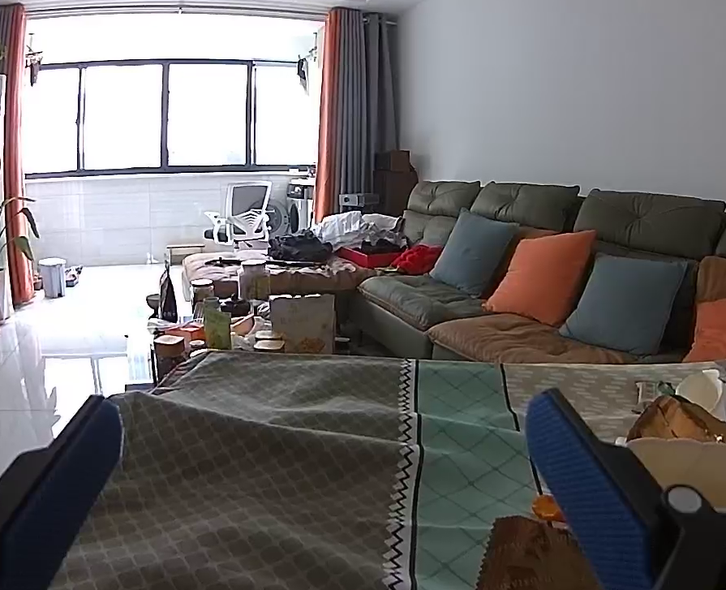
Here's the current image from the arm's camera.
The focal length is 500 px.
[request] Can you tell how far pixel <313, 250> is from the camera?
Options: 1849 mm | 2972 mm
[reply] 2972 mm
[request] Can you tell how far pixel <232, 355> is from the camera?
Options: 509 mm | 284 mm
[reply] 509 mm
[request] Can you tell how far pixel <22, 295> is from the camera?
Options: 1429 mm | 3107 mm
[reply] 3107 mm
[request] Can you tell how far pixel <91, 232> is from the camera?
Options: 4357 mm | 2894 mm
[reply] 4357 mm
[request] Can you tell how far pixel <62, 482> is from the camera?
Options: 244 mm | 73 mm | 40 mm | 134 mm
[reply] 73 mm
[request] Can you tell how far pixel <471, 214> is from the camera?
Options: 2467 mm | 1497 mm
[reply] 2467 mm
